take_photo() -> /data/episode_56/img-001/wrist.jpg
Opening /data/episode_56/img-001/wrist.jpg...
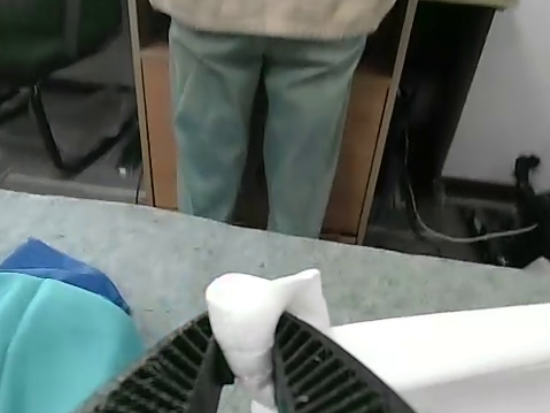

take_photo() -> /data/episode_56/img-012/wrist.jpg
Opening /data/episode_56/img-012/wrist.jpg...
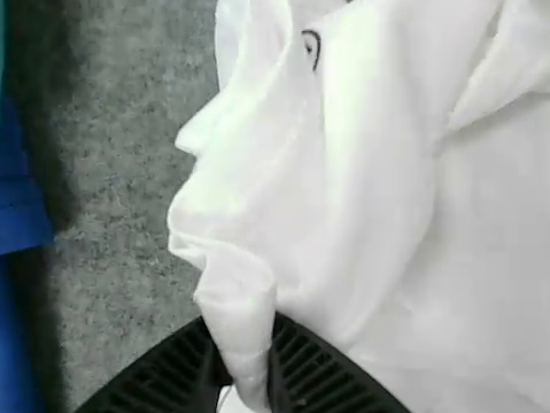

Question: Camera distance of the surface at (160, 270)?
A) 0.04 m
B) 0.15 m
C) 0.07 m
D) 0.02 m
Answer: B

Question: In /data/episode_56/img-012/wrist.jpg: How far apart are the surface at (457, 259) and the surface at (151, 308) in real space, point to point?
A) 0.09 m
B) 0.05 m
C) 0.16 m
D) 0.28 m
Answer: A

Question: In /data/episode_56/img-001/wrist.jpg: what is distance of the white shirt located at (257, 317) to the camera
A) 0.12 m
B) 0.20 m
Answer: A

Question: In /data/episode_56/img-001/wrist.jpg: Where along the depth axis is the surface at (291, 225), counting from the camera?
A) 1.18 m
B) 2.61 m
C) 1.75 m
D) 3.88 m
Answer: A

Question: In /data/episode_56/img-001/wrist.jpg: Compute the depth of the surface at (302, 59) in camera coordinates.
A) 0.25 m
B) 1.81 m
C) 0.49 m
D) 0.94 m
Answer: D

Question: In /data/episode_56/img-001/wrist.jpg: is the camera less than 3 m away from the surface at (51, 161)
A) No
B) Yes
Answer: B

